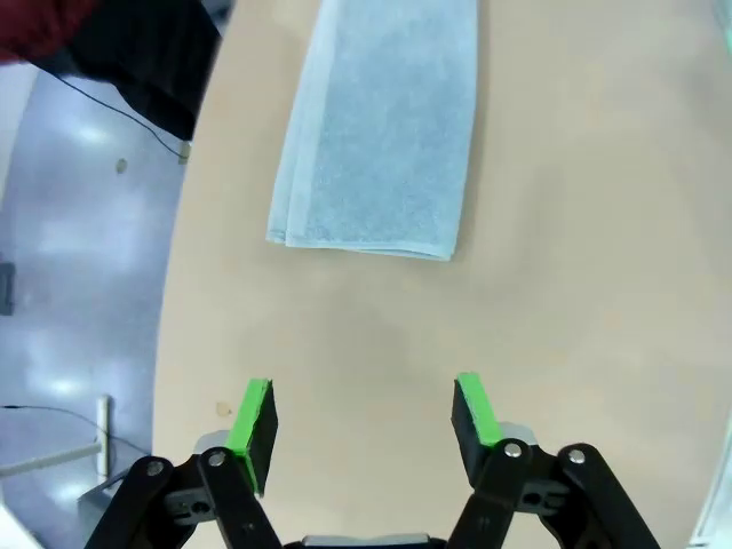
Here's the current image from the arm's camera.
### From this vantage point, how far off is point 343,358?
(1) 0.080m
(2) 0.364m
(3) 0.170m
(4) 0.776m
2

### Is it the case that point 510,344 is closer to the camera than point 327,255?
(1) No
(2) Yes
2

### How far is point 683,456 from me, looking through this camera?
(1) 0.466m
(2) 0.266m
(3) 0.152m
(4) 0.087m
2

